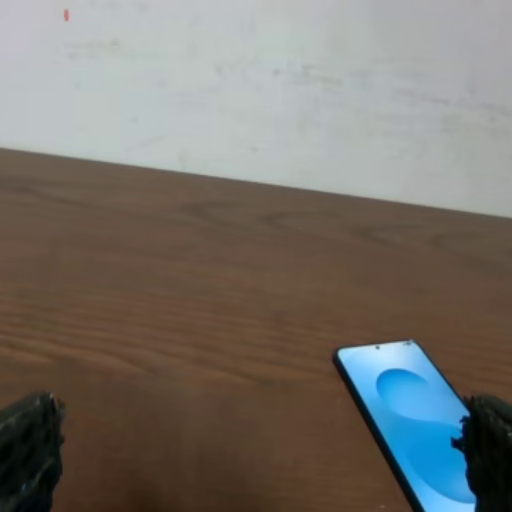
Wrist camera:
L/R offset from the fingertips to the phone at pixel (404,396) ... 10 cm to the right.
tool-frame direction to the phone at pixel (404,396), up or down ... Down.
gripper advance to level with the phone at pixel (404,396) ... 17 cm.
